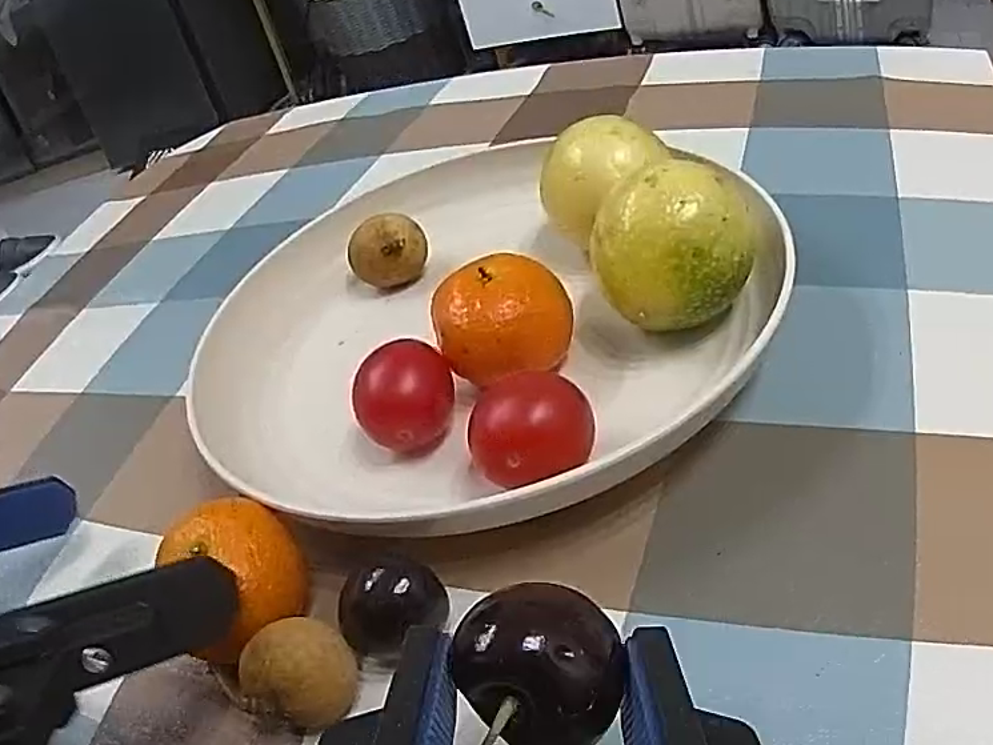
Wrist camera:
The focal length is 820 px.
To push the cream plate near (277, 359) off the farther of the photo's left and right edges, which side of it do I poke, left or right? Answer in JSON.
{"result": "left"}
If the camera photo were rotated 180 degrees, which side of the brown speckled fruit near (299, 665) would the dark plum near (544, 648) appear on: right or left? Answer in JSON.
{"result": "left"}
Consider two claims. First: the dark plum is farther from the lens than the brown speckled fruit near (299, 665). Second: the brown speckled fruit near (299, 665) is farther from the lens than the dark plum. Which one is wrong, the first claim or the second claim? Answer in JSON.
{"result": "the first claim"}
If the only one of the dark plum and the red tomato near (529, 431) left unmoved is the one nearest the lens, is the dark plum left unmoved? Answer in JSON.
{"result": "yes"}
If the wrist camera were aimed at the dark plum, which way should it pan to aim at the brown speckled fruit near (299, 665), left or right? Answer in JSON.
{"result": "left"}
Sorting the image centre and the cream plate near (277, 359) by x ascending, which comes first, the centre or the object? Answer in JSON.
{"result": "the object"}
